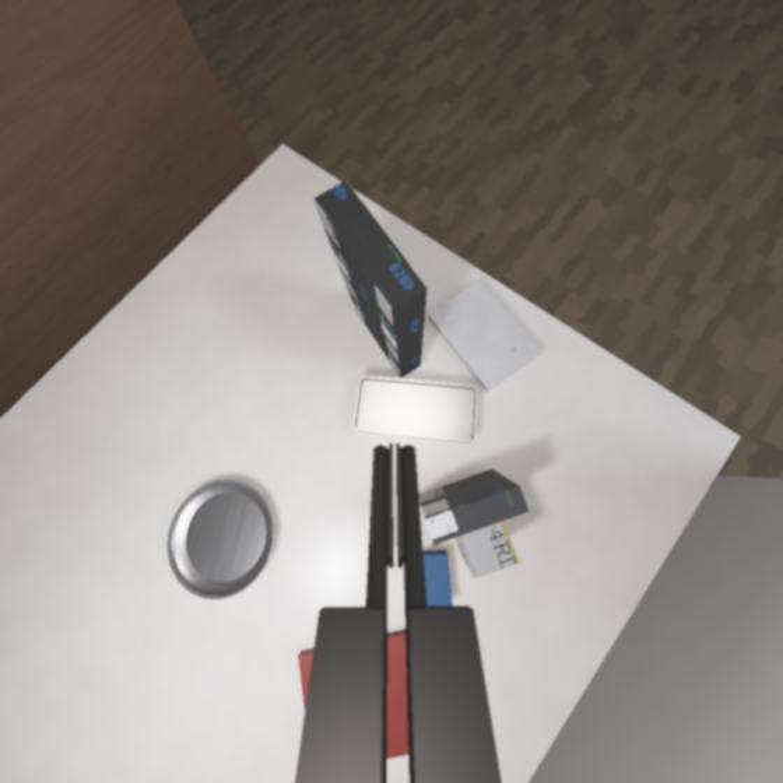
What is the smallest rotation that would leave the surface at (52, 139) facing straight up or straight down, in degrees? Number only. 90
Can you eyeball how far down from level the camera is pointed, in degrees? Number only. 76
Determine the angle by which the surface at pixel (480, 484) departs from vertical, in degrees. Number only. 11
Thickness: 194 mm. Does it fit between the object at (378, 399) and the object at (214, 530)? no
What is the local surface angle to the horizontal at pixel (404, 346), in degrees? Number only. 90
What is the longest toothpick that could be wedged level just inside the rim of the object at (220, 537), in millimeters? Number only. 130
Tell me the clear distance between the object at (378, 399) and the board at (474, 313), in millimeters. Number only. 12
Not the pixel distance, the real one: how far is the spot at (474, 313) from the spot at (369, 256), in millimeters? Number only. 217
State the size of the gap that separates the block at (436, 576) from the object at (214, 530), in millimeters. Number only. 175
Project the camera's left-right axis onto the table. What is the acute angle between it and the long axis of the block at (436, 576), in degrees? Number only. 86
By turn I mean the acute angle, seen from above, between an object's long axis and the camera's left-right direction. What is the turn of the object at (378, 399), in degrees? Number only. 6
